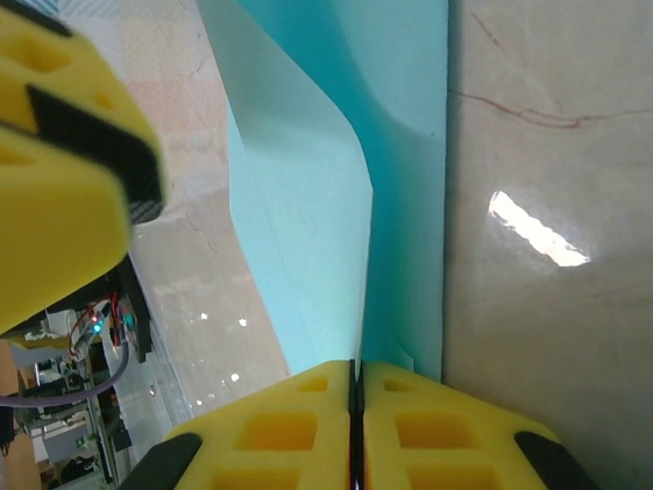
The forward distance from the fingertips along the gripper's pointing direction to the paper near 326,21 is 2.6 centimeters.
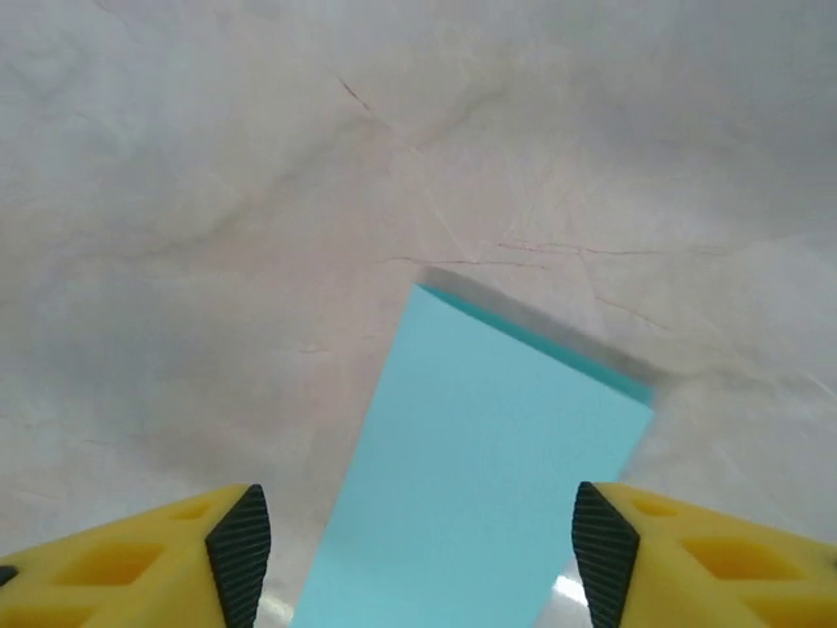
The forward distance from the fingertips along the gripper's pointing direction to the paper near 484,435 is 9.0 centimeters.
